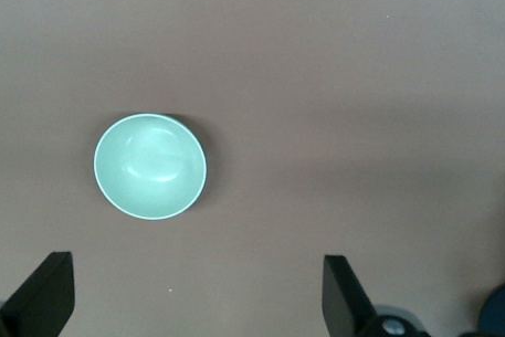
distance from fingertips to the pale green bowl at pixel (150, 159)?
=> Around 16.1 inches, I'd say.
